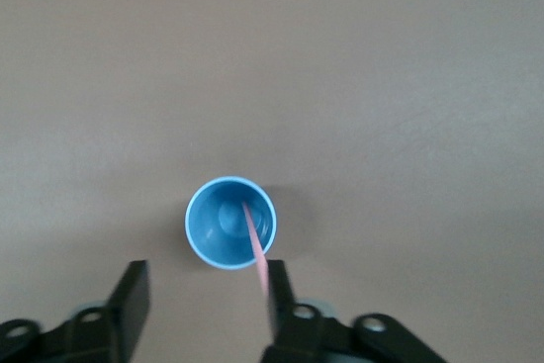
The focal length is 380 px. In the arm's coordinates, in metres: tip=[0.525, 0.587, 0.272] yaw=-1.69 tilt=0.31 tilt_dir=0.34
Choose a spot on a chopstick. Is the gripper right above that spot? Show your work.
Chopstick: pixel (255, 246)
Spot straight below the gripper: (249, 233)
Offset right in the image ≈ 0.007 m
Offset up in the image ≈ -0.010 m
Image right, in the arm's axes = (cos(yaw), sin(yaw)) = (cos(-1.69), sin(-1.69)) = (-0.119, -0.993)
Image up, in the arm's axes = (-sin(yaw), cos(yaw)) = (0.993, -0.119)
Move = offset right × image right + offset up × image up = 0.007 × (-0.119, -0.993) + (-0.010) × (0.993, -0.119) = (-0.011, -0.006) m
Goal = tip + move = (0.525, 0.587) + (-0.011, -0.006) = (0.514, 0.581) m
Distance to move = √((-0.011)² + (-0.006)²) = 0.013 m
Lined up (within 0.02 m)? 0.013 < 0.02, so yes
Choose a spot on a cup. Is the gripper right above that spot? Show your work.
Cup: pixel (221, 223)
Spot straight below the gripper: (249, 233)
Offset right in the image ≈ -0.035 m
Offset up in the image ≈ 0.008 m
Image right, in the arm's axes = (cos(yaw), sin(yaw)) = (cos(-1.69), sin(-1.69)) = (-0.119, -0.993)
Image up, in the arm's axes = (-sin(yaw), cos(yaw)) = (0.993, -0.119)
Move = offset right × image right + offset up × image up = -0.035 × (-0.119, -0.993) + 0.008 × (0.993, -0.119) = (0.012, 0.034) m
Goal = tip + move = (0.525, 0.587) + (0.012, 0.034) = (0.537, 0.621) m
Distance to move = √(0.012² + 0.034²) = 0.036 m
Lined up (within 0.02 m)? 0.036 ≥ 0.02, so no
